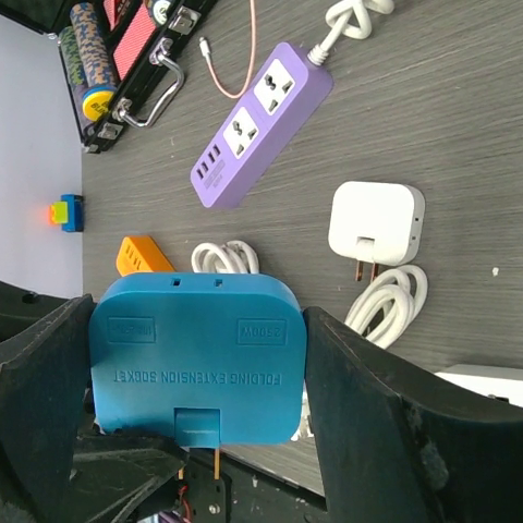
How far does the purple power strip extend at its longest? Tell me briefly.
Answer:
160 millimeters.
Would a 25 millimeters slot accommodate the purple power strip widthwise?
Answer:
no
What is the Euclidean distance between the purple power strip at (264, 120) and the blue folding plug at (197, 360)? Tell me briefly.
Answer:
It comes to 299 millimeters.
Please report the distance between the lens and the white adapter. Tell me briefly.
Answer:
The depth is 330 millimeters.
